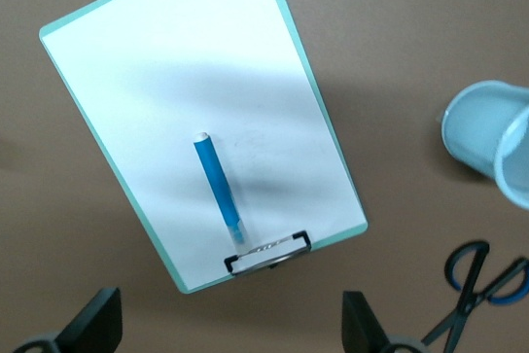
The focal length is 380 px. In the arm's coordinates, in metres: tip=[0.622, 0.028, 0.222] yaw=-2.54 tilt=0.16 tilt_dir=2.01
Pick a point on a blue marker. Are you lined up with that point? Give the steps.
Blue marker: at (204, 147)
Where the gripper would land: (252, 162)
Error right in the image ~ -0.045 m
Error up in the image ~ 0.020 m
Image right, in the arm's axes = (cos(yaw), sin(yaw)) = (cos(-2.54), sin(-2.54)) = (-0.824, -0.566)
Image up, in the arm's axes = (-sin(yaw), cos(yaw)) = (0.566, -0.824)
Move = error right * image right + error up * image up = -0.045 * (-0.824, -0.566) + 0.020 * (0.566, -0.824) = (0.048, 0.009) m
Goal = tip + move = (0.622, 0.028) + (0.048, 0.009) = (0.670, 0.037) m
Distance to move = sqrt(0.048**2 + 0.009**2) = 0.049 m
Lined up (within 0.02 m)? 0.049 >= 0.02, so no
